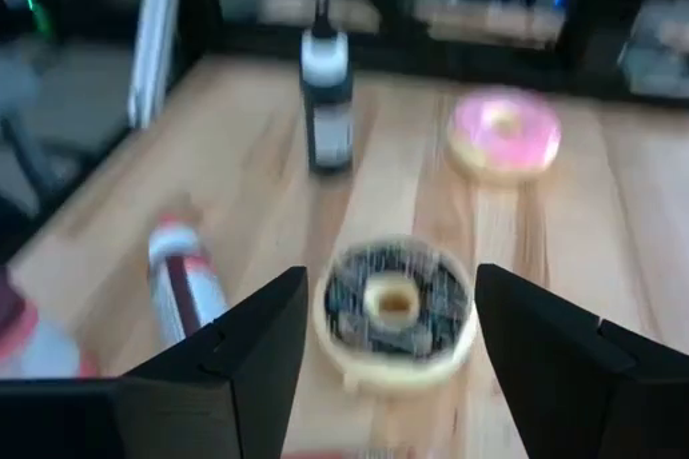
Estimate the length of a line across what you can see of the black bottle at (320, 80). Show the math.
Real size ≈ 3.1 cm
Edges: (301, 80), (351, 80)
Apparent size = 351 - 301 = 50 px
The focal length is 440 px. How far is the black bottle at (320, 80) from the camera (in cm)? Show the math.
Depth = focal length × real size / apparent size = 440 × 3.1 / 50 = 27.3 cm
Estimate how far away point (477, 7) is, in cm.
51.6
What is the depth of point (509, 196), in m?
0.304
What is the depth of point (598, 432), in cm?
6.2
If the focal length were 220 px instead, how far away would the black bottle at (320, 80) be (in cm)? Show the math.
Depth = focal length × real size / apparent size = 220 × 3.1 / 50 = 13.6 cm
